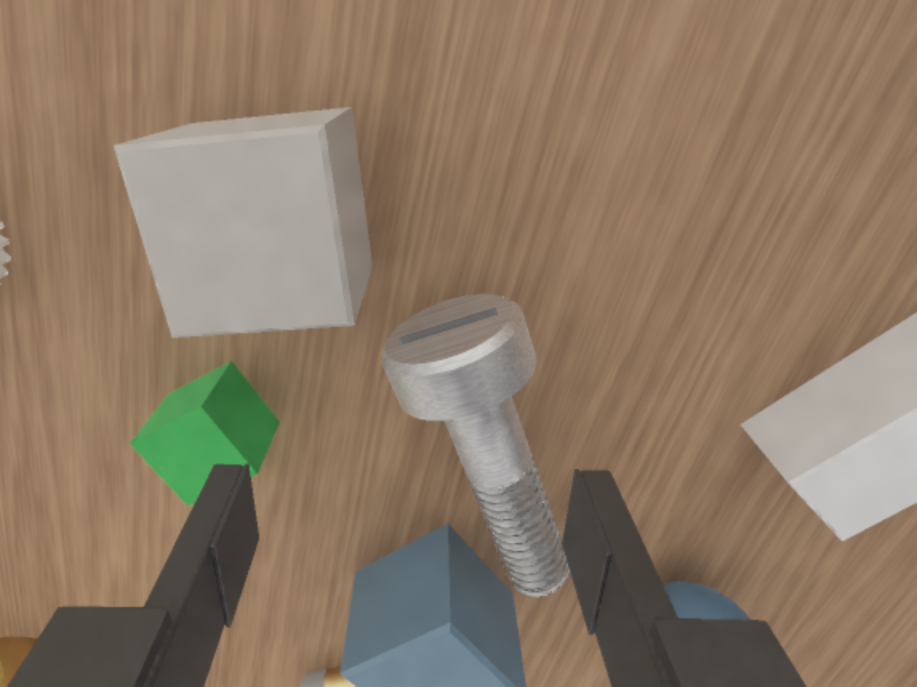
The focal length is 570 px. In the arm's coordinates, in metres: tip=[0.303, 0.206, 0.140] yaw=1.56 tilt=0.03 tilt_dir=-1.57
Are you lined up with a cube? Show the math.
Cube: at (207, 431)
Spot straight below the gripper: (417, 378)
Gap right in the picture ≈ -0.056 m
Gap up in the picture ≈ -0.004 m
Picture right, in the arm's axes = (cos(yaw), sin(yaw)) = (cos(1.56), sin(1.56)) = (0.011, 1.000)
Picture up, in the arm's axes = (-sin(yaw), cos(yaw)) = (-1.000, 0.011)
Move = gap right × picture right + gap up × picture up = -0.056 × (0.011, 1.000) + (-0.004) × (-1.000, 0.011) = (0.003, -0.056) m
Goal = tip + move = (0.303, 0.206) + (0.003, -0.056) = (0.306, 0.150) m
Distance to move = √(0.003² + (-0.056)²) = 0.056 m
Lined up (within 0.02 m)? 0.056 ≥ 0.02, so no
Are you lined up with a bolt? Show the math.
Bolt: at (492, 436)
Spot straight below the gripper: (417, 378)
Gap right in the picture ≈ 0.020 m
Gap up in the picture ≈ 0.000 m
Picture right, in the arm's axes = (cos(yaw), sin(yaw)) = (cos(1.56), sin(1.56)) = (0.011, 1.000)
Picture up, in the arm's axes = (-sin(yaw), cos(yaw)) = (-1.000, 0.011)
Move = gap right × picture right + gap up × picture up = 0.020 × (0.011, 1.000) + 0.000 × (-1.000, 0.011) = (0.000, 0.020) m
Goal = tip + move = (0.303, 0.206) + (0.000, 0.020) = (0.303, 0.226) m
Distance to move = √(0.000² + 0.020²) = 0.02000 m
Lined up (within 0.02 m)? 0.02000 ≥ 0.02, so no
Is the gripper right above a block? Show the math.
Block: at (434, 633)
Spot straight below the gripper: (417, 378)
Gap right in the picture ≈ 0.008 m
Gap up in the picture ≈ -0.061 m
Picture right, in the arm's axes = (cos(yaw), sin(yaw)) = (cos(1.56), sin(1.56)) = (0.011, 1.000)
Picture up, in the arm's axes = (-sin(yaw), cos(yaw)) = (-1.000, 0.011)
Move = gap right × picture right + gap up × picture up = 0.008 × (0.011, 1.000) + (-0.061) × (-1.000, 0.011) = (0.061, 0.007) m
Goal = tip + move = (0.303, 0.206) + (0.061, 0.007) = (0.364, 0.213) m
Distance to move = √(0.061² + 0.007²) = 0.061 m
Lined up (within 0.02 m)? 0.061 ≥ 0.02, so no
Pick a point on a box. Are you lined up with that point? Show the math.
Box: at (850, 434)
Spot straight below the gripper: (417, 378)
Gap right in the picture ≈ 0.113 m
Gap up in the picture ≈ 0.001 m
Picture right, in the arm's axes = (cos(yaw), sin(yaw)) = (cos(1.56), sin(1.56)) = (0.011, 1.000)
Picture up, in the arm's axes = (-sin(yaw), cos(yaw)) = (-1.000, 0.011)
Move = gap right × picture right + gap up × picture up = 0.113 × (0.011, 1.000) + 0.001 × (-1.000, 0.011) = (0.000, 0.113) m
Goal = tip + move = (0.303, 0.206) + (0.000, 0.113) = (0.303, 0.319) m
Distance to move = √(0.000² + 0.113²) = 0.113 m
Lined up (within 0.02 m)? 0.113 ≥ 0.02, so no
